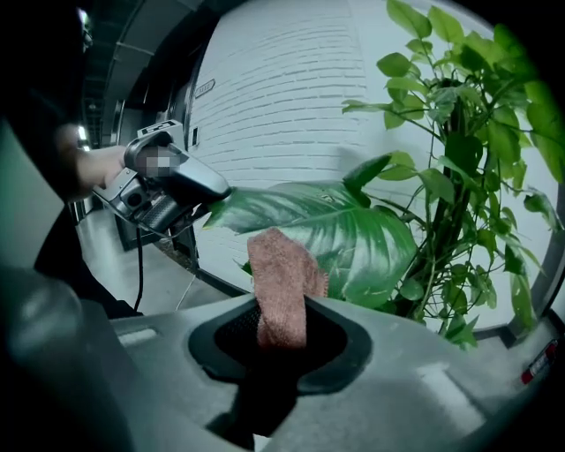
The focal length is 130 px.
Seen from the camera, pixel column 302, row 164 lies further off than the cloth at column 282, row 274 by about fifty-four centimetres.
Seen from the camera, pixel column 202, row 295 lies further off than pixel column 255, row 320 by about one hundred two centimetres.
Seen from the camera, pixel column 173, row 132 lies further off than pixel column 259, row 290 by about five centimetres.
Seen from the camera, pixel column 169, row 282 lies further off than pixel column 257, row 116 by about fifty centimetres.
